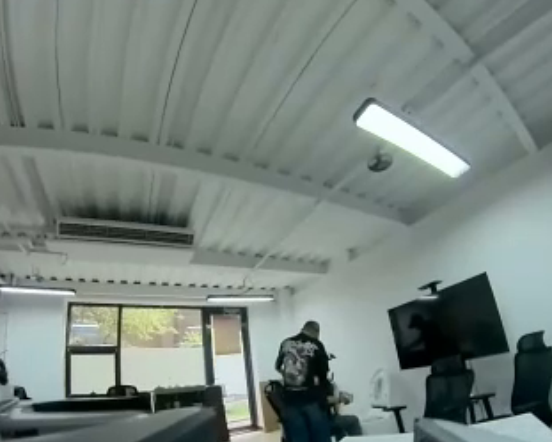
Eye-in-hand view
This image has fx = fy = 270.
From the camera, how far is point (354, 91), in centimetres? Estimated at 205.8 cm.
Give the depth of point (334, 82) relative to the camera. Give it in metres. Roughly 2.002 m.
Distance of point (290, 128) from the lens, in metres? Depth: 2.365 m.
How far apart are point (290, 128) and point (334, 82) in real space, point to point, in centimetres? ~55.4 cm
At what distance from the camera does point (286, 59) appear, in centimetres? Somewhere near 184.4 cm.
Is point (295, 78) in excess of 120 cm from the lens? yes
